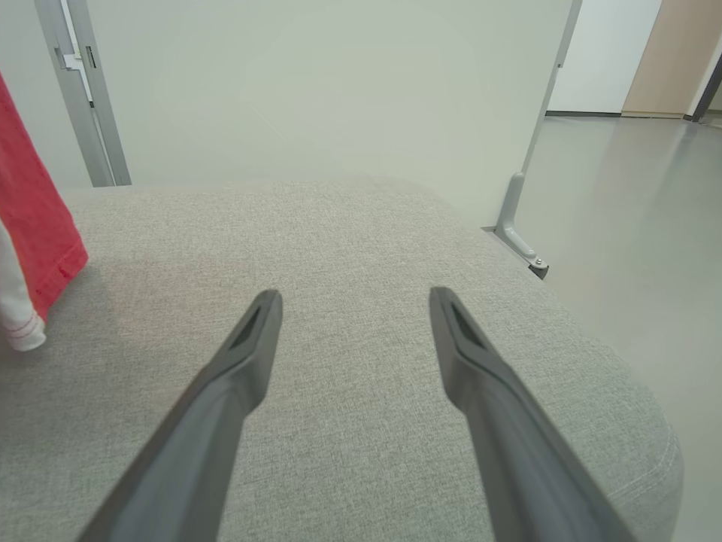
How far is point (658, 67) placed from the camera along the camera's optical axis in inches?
133.03

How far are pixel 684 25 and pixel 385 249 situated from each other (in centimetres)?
451.8

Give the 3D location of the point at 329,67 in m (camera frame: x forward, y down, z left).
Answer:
(0.748, -0.414, 0.065)

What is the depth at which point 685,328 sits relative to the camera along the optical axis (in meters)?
0.949

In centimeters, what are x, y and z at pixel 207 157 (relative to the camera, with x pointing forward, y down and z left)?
(77.4, -24.1, 32.7)

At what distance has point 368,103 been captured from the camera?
815mm

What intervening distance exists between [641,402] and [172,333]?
32.8cm

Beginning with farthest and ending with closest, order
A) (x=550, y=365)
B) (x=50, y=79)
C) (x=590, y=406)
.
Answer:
1. (x=50, y=79)
2. (x=550, y=365)
3. (x=590, y=406)

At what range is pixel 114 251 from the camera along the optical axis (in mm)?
311

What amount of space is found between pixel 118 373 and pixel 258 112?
66.6cm

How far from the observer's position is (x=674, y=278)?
3.861 ft

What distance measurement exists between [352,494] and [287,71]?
2.492ft

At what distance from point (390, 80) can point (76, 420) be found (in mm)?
814

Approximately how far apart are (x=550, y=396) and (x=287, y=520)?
181 mm

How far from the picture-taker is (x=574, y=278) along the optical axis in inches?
44.50

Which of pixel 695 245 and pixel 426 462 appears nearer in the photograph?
pixel 426 462

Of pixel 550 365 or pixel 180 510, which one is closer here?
pixel 180 510

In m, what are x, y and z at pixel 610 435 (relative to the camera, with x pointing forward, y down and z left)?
(0.236, 0.103, -0.156)

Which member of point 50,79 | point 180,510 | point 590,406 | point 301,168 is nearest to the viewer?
point 180,510

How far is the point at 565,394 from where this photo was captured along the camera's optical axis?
0.832ft

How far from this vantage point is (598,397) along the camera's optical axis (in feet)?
0.844

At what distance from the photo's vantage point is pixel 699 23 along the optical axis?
10.632ft

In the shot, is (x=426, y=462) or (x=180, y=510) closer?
(x=180, y=510)
